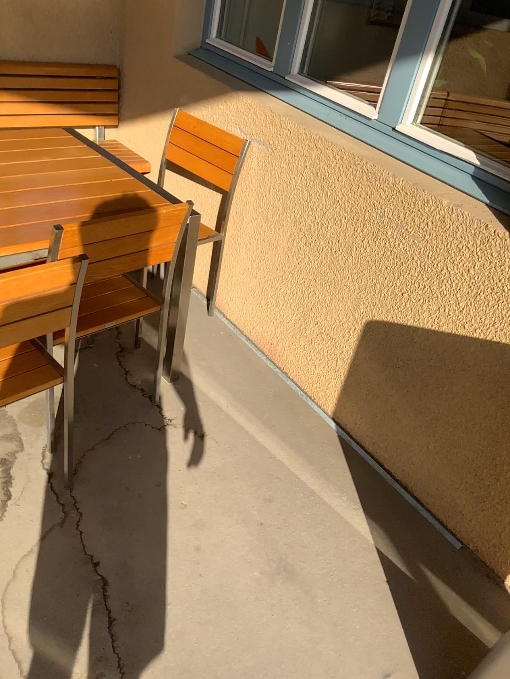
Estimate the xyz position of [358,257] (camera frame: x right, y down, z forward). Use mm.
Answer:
(363, -285, 2004)

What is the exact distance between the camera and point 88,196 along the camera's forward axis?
72.8 inches

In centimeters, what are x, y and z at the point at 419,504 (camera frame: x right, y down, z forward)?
(58, 60, 202)

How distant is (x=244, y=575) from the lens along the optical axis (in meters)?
1.67

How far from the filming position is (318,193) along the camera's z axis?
2090 millimetres

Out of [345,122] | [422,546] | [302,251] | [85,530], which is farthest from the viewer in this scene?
[302,251]

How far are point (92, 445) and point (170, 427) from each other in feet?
0.94

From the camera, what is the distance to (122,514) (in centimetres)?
176

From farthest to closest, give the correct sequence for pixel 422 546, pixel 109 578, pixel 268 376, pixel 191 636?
pixel 268 376
pixel 422 546
pixel 109 578
pixel 191 636

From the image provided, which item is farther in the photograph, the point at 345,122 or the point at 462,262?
the point at 345,122

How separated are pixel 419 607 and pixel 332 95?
1.81m

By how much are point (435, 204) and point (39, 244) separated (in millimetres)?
1143

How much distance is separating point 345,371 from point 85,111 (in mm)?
2015

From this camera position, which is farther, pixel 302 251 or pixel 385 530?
pixel 302 251

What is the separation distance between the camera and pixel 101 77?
9.86ft

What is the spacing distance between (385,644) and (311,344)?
113 cm

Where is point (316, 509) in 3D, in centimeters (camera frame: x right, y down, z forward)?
(20, 58, 192)

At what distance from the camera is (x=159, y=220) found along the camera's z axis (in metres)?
1.68

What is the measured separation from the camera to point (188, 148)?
250cm

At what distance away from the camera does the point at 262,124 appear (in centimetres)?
225

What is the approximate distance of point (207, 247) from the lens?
9.26ft

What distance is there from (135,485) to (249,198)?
128 centimetres
